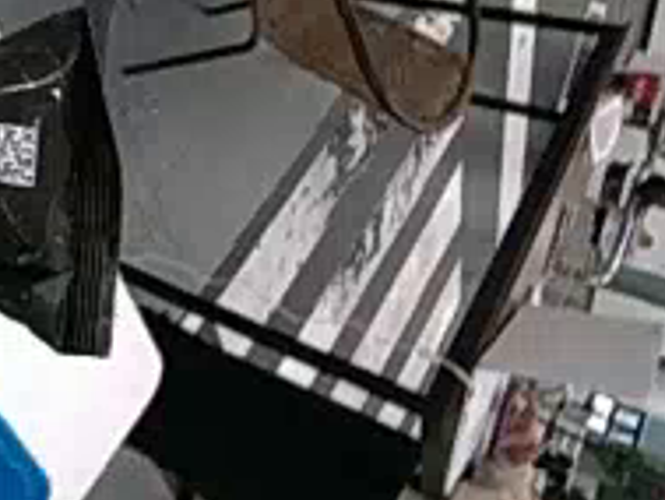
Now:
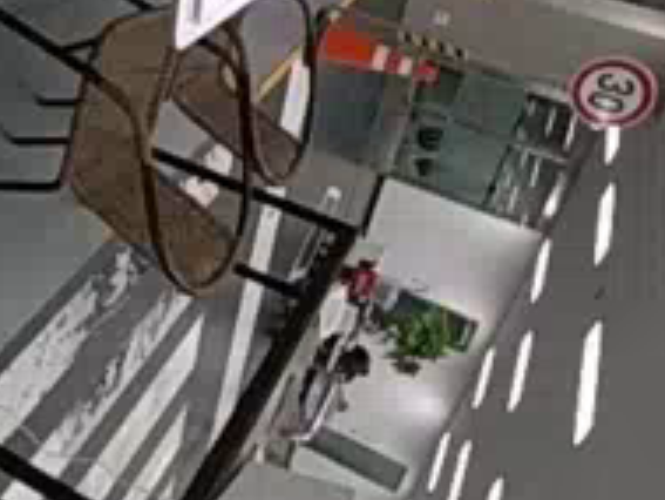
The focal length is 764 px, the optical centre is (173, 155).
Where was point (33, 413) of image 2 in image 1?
[293, 287]
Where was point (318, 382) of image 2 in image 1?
[611, 219]
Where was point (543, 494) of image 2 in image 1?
out of view
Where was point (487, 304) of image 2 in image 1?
out of view
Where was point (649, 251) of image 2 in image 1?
out of view
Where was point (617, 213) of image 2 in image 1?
out of view
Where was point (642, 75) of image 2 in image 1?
out of view
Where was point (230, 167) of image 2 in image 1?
out of view
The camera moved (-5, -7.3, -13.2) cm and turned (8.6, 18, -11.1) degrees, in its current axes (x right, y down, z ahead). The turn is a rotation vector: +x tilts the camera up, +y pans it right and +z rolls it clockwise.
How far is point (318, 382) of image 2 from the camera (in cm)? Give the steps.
Same point in image 1: (611, 219)
Lens distortion: small
With the camera's turn undone = (611, 219) rotated by (-8.6, -18, 11.1) degrees = (313, 378)
Parallax in x = 313 − 318 = -5 px, too small to triangulate
Estimated depth ≈ 912.4 cm
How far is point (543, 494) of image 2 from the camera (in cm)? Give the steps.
Same point in image 1: out of view, so can't triangulate
Estimated depth ≈ 618.9 cm
